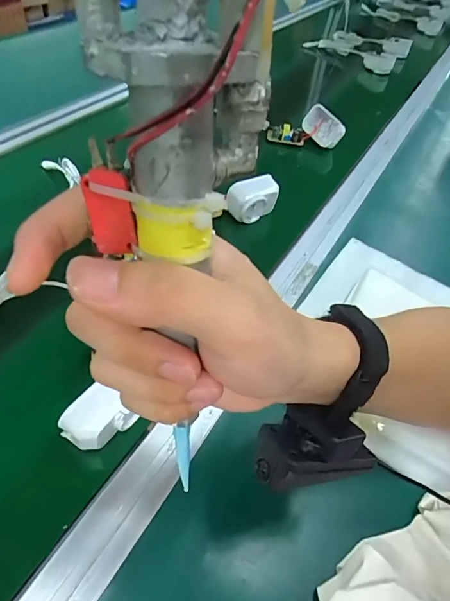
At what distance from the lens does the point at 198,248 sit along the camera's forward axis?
0.134 meters

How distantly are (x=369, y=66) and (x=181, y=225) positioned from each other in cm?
112.9

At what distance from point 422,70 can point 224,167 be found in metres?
1.531

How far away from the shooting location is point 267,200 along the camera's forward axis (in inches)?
20.01

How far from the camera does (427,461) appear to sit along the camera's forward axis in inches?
12.89

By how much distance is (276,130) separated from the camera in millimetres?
679

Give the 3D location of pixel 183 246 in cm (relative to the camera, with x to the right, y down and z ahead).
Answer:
(-1.4, -1.8, 13.1)

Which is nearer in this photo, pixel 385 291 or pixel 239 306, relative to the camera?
pixel 239 306

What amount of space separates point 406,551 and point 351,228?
0.389 metres

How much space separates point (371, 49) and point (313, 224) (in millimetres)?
764

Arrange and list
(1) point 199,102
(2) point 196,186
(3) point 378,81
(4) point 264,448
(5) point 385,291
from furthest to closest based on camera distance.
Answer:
(3) point 378,81 → (5) point 385,291 → (4) point 264,448 → (2) point 196,186 → (1) point 199,102

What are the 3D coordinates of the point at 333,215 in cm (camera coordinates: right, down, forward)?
(14.9, -11.7, 54.9)

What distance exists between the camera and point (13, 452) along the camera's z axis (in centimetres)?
31.1

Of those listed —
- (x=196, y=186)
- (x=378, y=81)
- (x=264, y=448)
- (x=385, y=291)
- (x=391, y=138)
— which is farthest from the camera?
(x=378, y=81)

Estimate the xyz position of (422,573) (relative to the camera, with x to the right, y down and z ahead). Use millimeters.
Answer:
(135, 186, 272)

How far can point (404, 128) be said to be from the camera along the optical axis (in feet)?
2.595

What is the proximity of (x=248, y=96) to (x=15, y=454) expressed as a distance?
313mm

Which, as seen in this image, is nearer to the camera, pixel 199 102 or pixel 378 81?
pixel 199 102

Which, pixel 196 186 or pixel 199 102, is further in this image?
pixel 196 186

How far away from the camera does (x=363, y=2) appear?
1.526 meters

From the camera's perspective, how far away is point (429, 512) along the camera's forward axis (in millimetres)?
294

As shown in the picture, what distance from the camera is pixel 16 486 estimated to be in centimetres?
30.3

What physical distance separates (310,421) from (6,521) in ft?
0.782
